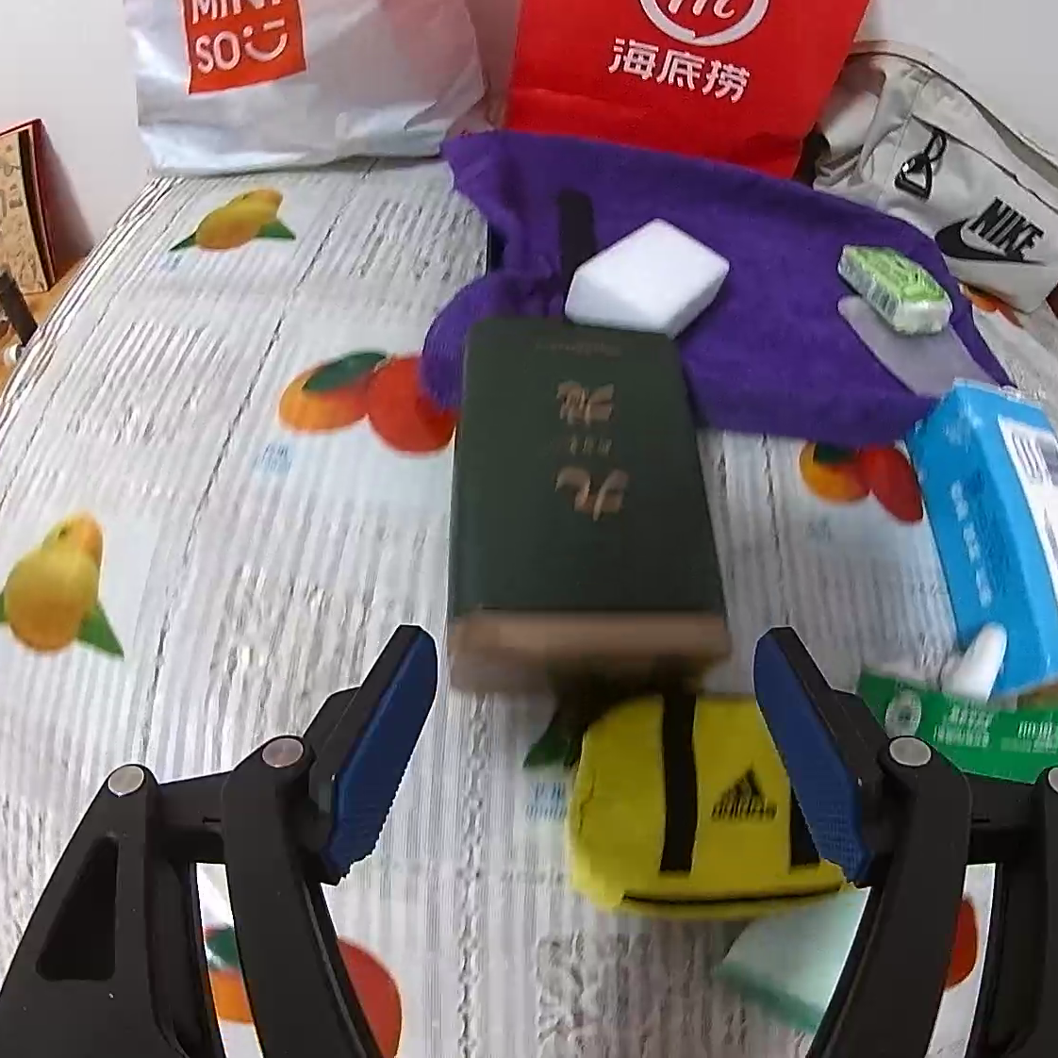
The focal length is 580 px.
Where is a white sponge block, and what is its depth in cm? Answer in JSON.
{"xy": [654, 281], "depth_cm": 26.6}
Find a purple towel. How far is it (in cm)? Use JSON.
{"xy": [801, 383], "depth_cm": 25.3}
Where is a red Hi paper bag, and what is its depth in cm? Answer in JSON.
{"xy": [712, 0], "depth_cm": 27.2}
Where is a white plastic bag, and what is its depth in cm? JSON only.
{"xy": [283, 46], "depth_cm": 21.7}
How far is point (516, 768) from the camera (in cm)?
17.9
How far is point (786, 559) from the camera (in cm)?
24.7
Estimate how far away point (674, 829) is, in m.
0.151
